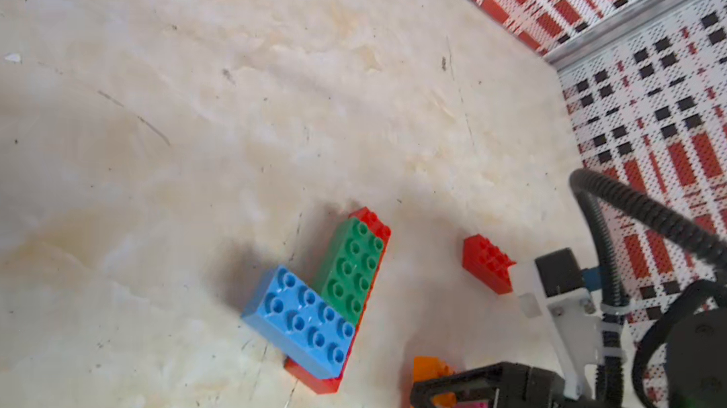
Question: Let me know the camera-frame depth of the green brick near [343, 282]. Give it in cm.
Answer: The range from the camera to the green brick near [343, 282] is 28.8 cm.

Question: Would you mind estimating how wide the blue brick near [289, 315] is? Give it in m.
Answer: Measured across, the blue brick near [289, 315] comes to 0.035 m.

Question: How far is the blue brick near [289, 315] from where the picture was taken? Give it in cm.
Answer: Relative to the camera, the blue brick near [289, 315] sits at a depth of 25.1 cm.

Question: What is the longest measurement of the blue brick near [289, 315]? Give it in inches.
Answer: The true length of the blue brick near [289, 315], not its pixel size, is 2.6 in.

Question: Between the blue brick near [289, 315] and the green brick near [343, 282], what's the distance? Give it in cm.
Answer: Between the blue brick near [289, 315] and the green brick near [343, 282], the distance is 4.8 cm.

